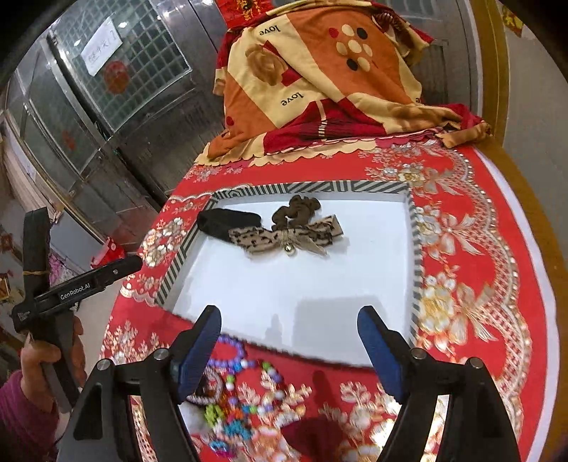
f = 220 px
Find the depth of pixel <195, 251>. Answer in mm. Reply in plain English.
Pixel <195, 251> sits about 351 millimeters away.
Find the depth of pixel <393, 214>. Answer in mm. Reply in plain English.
Pixel <393, 214> sits about 273 millimeters away.
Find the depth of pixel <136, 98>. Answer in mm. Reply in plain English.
Pixel <136, 98> sits about 623 millimeters away.
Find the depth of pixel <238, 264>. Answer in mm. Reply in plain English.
Pixel <238, 264> sits about 311 millimeters away.
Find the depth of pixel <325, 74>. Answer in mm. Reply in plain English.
Pixel <325, 74> sits about 383 millimeters away.
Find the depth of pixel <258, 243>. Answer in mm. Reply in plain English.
Pixel <258, 243> sits about 298 millimeters away.
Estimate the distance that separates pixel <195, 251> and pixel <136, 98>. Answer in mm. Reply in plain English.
The distance is about 899 millimeters.
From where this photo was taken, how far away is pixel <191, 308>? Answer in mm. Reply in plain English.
294 millimeters, roughly.
